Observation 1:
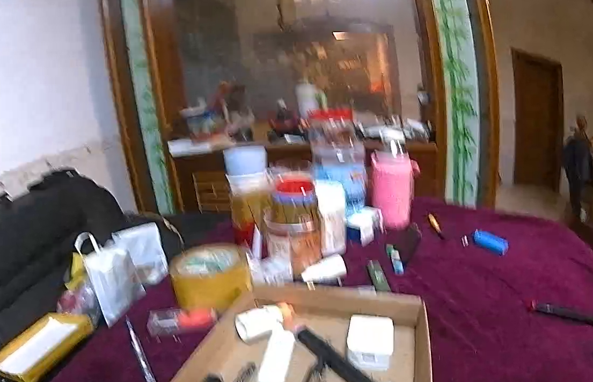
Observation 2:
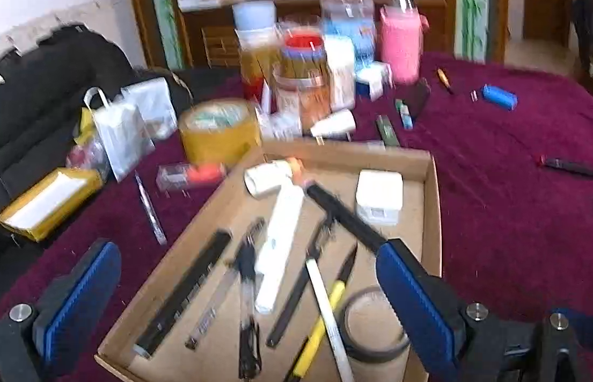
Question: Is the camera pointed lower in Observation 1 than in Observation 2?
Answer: no

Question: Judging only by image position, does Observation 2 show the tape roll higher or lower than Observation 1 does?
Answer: higher

